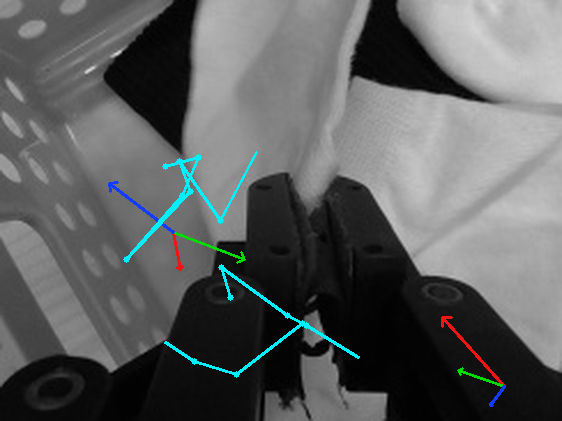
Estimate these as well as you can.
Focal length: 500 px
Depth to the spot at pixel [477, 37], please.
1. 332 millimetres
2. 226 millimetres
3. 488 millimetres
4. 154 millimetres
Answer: 4.
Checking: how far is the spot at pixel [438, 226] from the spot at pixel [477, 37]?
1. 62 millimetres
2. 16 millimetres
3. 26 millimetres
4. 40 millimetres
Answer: 1.
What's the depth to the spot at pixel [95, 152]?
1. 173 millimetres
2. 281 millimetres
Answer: 1.
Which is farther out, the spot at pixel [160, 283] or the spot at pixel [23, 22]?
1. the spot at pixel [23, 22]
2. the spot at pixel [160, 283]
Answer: 2.
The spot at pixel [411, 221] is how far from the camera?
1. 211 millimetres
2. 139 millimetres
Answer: 2.
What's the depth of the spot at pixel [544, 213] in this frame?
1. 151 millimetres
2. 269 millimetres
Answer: 1.
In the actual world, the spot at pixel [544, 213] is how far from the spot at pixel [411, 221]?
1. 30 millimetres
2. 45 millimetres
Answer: 2.
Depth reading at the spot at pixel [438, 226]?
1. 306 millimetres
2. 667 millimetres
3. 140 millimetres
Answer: 3.
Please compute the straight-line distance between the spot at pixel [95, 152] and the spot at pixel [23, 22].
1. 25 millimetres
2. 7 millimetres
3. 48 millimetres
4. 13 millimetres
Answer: 3.
